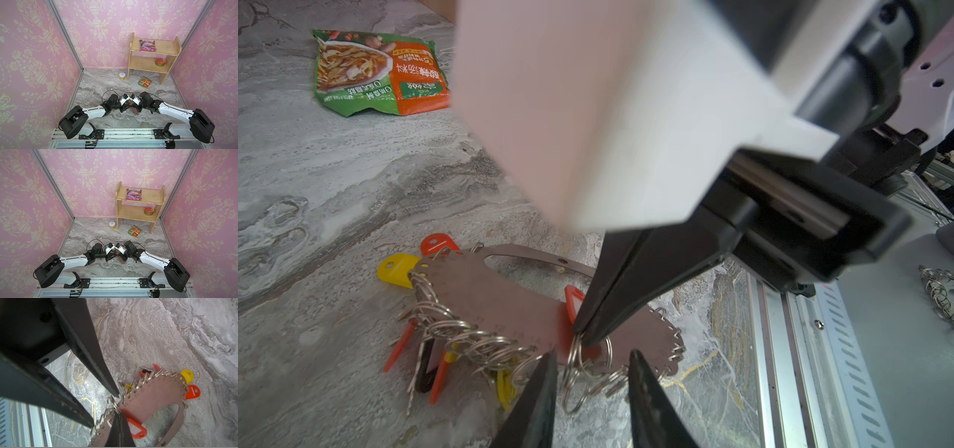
Relative to the end effector, the red-tagged key at 573,299 falls on the left.
